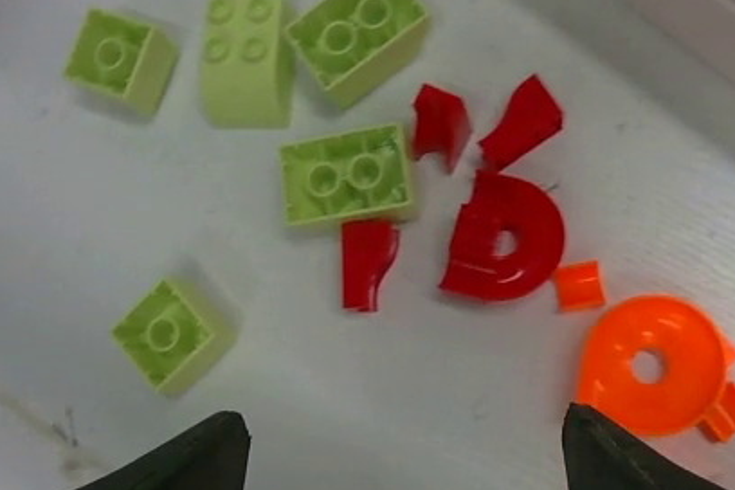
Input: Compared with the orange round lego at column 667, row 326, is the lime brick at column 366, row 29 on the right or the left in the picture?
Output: left
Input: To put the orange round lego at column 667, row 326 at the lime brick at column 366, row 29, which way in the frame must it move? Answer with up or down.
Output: up
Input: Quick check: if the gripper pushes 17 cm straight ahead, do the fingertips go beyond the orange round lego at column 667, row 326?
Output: yes
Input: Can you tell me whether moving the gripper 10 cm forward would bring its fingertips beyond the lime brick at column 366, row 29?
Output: no
